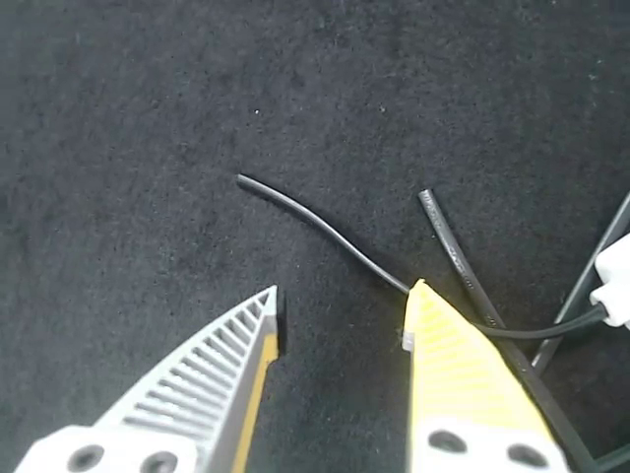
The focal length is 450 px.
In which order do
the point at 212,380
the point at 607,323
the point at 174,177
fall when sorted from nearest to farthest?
the point at 212,380 < the point at 607,323 < the point at 174,177

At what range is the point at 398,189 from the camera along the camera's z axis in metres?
0.155

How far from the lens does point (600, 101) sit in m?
0.151

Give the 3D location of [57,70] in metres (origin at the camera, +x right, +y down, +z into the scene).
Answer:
(-0.095, -0.062, 0.173)

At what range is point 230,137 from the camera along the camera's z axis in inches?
6.42

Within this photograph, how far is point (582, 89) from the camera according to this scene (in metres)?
0.152

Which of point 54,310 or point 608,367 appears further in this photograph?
point 54,310

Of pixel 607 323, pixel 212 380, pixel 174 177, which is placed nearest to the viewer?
pixel 212 380

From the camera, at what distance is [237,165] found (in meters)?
0.162

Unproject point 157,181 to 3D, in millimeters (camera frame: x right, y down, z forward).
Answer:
(-54, -18, 165)

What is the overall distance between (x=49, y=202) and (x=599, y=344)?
0.199 metres

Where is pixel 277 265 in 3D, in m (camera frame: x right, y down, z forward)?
(-0.010, 0.012, 0.158)

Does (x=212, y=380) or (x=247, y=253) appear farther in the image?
(x=247, y=253)

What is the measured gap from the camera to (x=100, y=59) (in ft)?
0.561

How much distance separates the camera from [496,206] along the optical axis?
0.151 metres

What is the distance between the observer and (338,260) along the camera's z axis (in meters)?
0.155

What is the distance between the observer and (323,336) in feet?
0.505

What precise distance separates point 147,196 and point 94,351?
0.059m

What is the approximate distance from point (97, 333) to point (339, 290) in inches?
3.50

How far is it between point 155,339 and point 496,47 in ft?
0.517

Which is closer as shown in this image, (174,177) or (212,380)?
(212,380)

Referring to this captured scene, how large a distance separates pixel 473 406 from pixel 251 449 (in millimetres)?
95

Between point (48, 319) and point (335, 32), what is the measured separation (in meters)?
0.148
